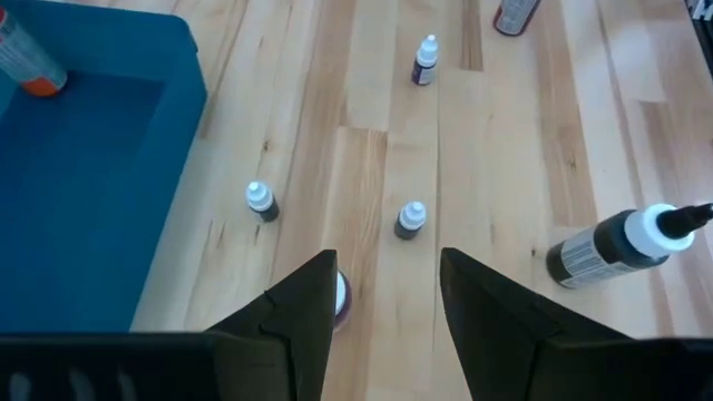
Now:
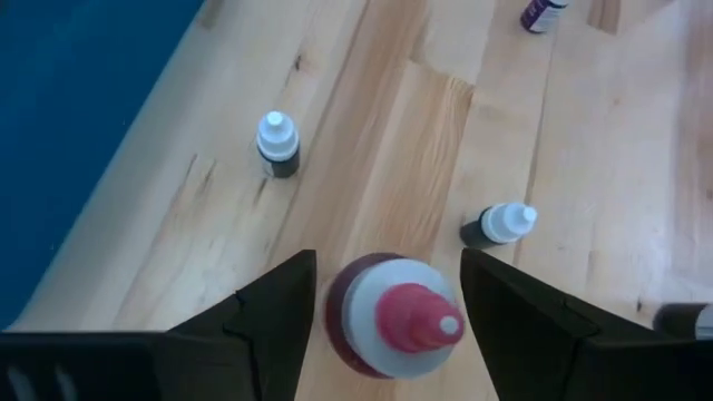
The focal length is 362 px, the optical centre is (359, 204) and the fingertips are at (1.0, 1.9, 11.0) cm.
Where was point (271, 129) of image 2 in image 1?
[253, 192]
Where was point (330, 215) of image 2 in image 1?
[305, 239]
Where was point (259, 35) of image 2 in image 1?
[237, 135]
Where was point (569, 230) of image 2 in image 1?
[473, 212]
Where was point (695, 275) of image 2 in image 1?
[571, 221]
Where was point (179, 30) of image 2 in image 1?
[188, 146]
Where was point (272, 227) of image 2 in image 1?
[269, 255]
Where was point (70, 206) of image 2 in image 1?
[141, 268]
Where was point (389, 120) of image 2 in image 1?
[332, 169]
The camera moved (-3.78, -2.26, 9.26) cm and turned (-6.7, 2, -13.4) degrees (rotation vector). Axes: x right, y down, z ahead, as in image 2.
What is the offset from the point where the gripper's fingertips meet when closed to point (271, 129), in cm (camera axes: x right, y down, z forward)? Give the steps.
Match in image 1: (253, 192)
Lens distortion: small
Without the rotation = (253, 192) rotated by (6.7, -2, 13.4) degrees = (248, 123)
Parallax in x = 248 - 271 = -23 px
Pixels from centre = 248 - 359 = -111 px
Depth = (focal length · move right - pixels from centre · move ahead) / parallax = (362 · (-3.78) - (-111) · 9.26) / (-23) = (-1368.36 - (-1027.86)) / (-23) = -340.5 / (-23) = 14.8 cm
Right of the camera = (x - centre x) · depth / focal length = (271 - 359) · 14.8 / 362 = -3.6 cm
Down from the camera = (y - centre y) · depth / focal length = (129 - 204) · 14.8 / 362 = -3.1 cm
Offset = (right, down, depth) - fingertips = (-3.6, -3.1, 14.8) - (1.0, 1.9, 11.0) = (-4.6, -5.0, 3.8) cm
Would closing now pinch that exact spot? no
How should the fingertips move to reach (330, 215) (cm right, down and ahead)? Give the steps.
Match in image 1: (305, 239)
Lens distortion: small
Without the rotation = (305, 239) rotated by (6.7, -2, 13.4) degrees = (291, 182)
Parallax in x = 291 - 330 = -39 px
Pixels from centre = 291 - 359 = -68 px
Depth = (focal length · move right - pixels from centre · move ahead) / parallax = (362 · (-3.78) - (-68) · 9.26) / (-39) = (-1368.36 - (-629.68)) / (-39) = -738.68 / (-39) = 18.9 cm
Right of the camera = (x - centre x) · depth / focal length = (330 - 359) · 18.9 / 362 = -1.5 cm
Down from the camera = (y - centre y) · depth / focal length = (215 - 204) · 18.9 / 362 = 0.6 cm
Offset = (right, down, depth) - fingertips = (-1.5, 0.6, 18.9) - (1.0, 1.9, 11.0) = (-2.5, -1.3, 7.9) cm
Would closing now pinch that exact spot? no
